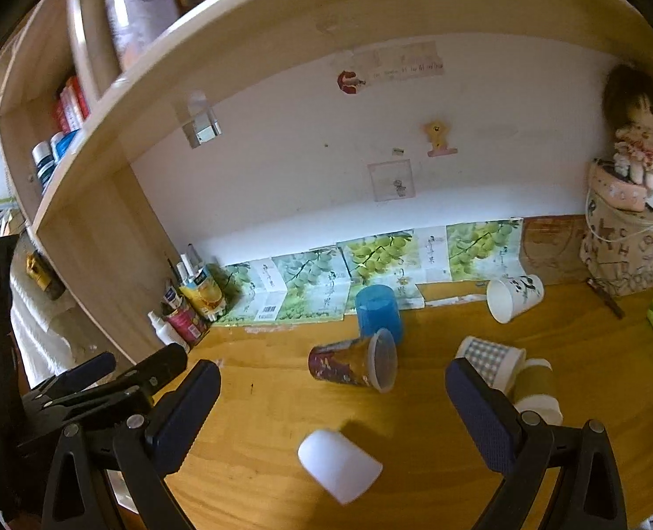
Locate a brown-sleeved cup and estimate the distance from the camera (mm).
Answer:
[537, 390], 209 mm

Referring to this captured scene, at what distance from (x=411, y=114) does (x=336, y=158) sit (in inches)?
5.68

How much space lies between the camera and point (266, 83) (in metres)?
0.369

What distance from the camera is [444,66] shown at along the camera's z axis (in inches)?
11.73

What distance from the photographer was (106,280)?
1.419 feet

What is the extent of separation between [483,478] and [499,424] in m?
0.271

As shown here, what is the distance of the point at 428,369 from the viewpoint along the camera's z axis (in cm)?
35.5

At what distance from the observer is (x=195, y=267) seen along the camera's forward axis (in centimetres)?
58.4

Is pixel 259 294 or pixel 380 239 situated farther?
pixel 259 294

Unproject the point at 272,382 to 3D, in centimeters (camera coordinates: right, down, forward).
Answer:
(-9.3, 20.0, 42.9)

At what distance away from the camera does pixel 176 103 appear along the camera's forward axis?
1.294 ft

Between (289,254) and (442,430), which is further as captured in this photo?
(289,254)

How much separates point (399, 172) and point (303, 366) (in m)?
0.363

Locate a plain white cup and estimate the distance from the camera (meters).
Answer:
[339, 465], 0.236 meters

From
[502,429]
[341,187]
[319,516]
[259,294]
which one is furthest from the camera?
[259,294]

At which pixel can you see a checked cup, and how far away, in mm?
(493,361), 266 mm

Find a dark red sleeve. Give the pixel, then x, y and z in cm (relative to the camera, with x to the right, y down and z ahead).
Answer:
(356, 361), at (3.8, 12.3, 33.0)

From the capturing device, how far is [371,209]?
474mm

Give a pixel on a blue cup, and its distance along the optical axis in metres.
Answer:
(379,311), 0.413 metres

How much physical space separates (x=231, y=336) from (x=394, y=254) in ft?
1.281

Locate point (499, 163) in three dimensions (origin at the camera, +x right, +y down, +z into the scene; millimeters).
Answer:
(284, -174, 364)

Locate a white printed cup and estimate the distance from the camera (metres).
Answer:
(513, 296), 0.330 metres

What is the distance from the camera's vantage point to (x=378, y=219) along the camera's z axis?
48.3cm
